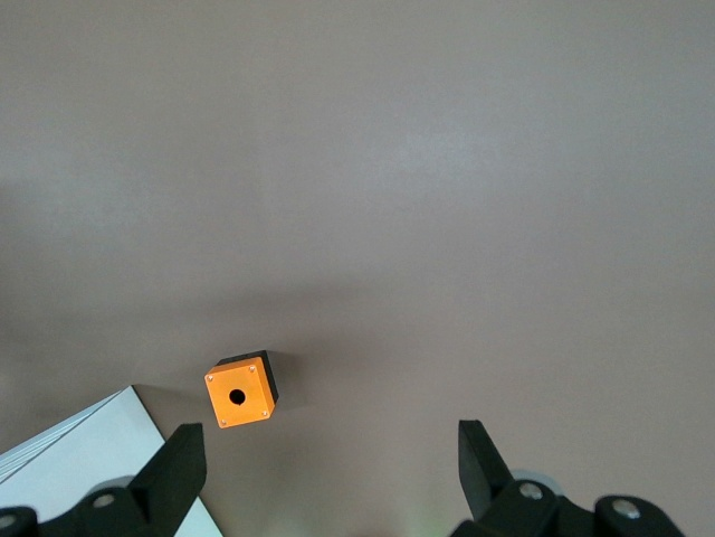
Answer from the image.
Prompt: For this image, is the cube seen at <240, 393> less than 800 mm away from the camera? Answer yes or no.
Response: Yes.

Prompt: Compare the cabinet seen at <89, 458> with the spot at pixel <619, 412>: which one is closer to the camera?
Response: The cabinet seen at <89, 458>.

Prompt: Give an estimate of the distance between the cabinet seen at <89, 458> and the spot at pixel <457, 55>.
Response: Approx. 680 mm.

Prompt: Compute the depth of the spot at pixel <346, 486> in camera coordinates.
Response: Approx. 662 mm.

Prompt: In terms of distance from the camera, does the spot at pixel <686, 163> exceed the spot at pixel <78, 453>? Answer yes or no.
Response: Yes.

Prompt: Checking: how far is the spot at pixel <457, 55> from my camera right now?
Response: Approx. 572 mm.

Prompt: Please report the distance between the lens and the spot at pixel <674, 105>.
Response: Approx. 575 mm.

Prompt: Give the 3D distance separating the spot at pixel <670, 207> and the cube seen at <240, 393>.
Response: Approx. 646 mm.

